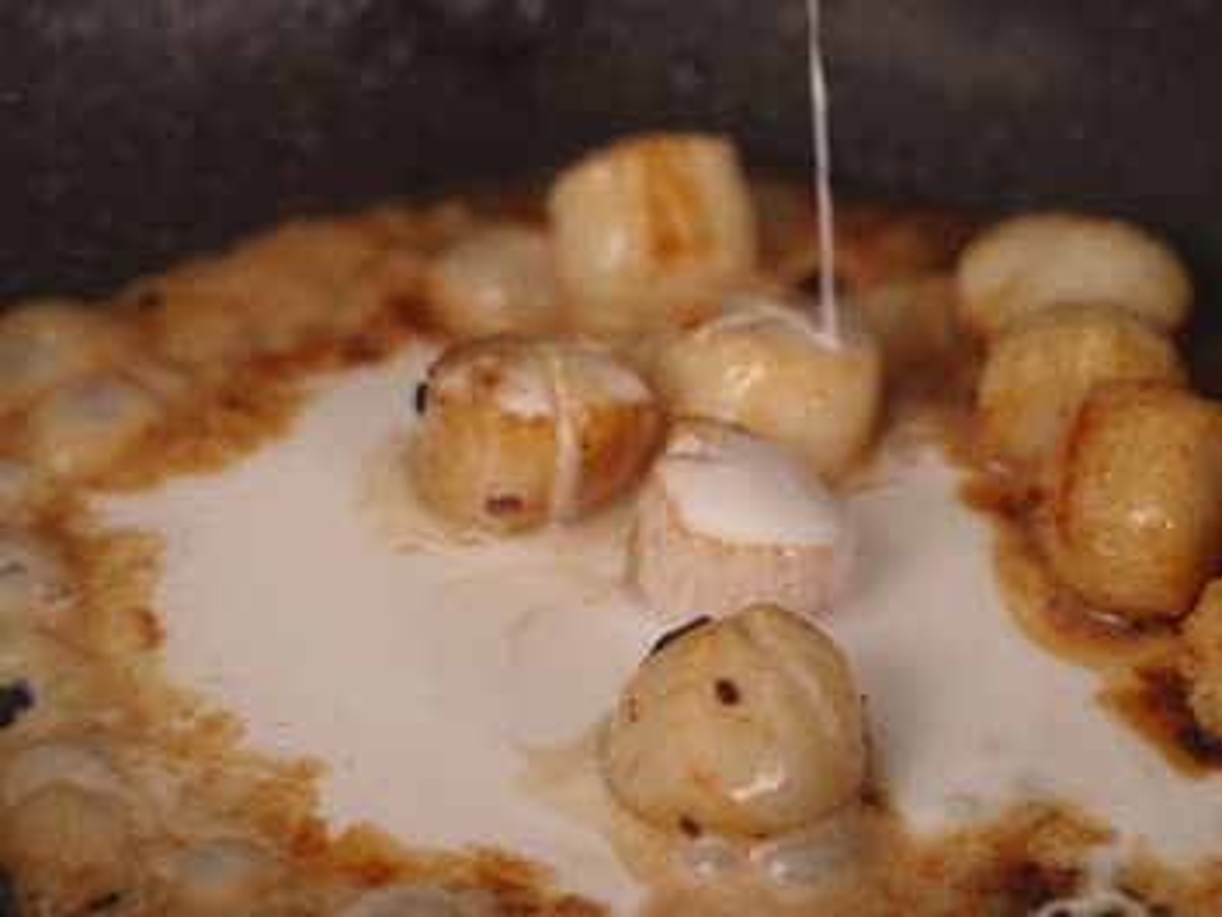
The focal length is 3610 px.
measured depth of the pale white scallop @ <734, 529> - 49.4 centimetres.
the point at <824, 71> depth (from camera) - 59.3 centimetres.
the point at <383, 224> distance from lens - 58.7 centimetres.
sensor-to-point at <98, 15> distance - 56.9 centimetres.
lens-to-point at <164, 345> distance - 55.3 centimetres.
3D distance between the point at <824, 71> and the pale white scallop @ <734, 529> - 12.4 centimetres.
